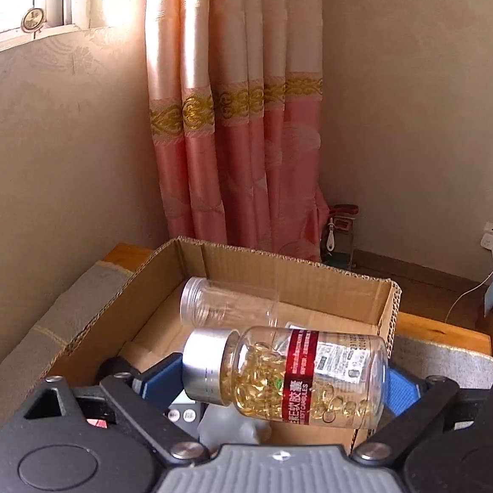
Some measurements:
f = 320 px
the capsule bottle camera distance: 4.5 inches
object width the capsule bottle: 1.5 inches
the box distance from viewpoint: 12.8 inches
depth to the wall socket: 38.5 inches
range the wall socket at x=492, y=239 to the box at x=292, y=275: 40.4 inches
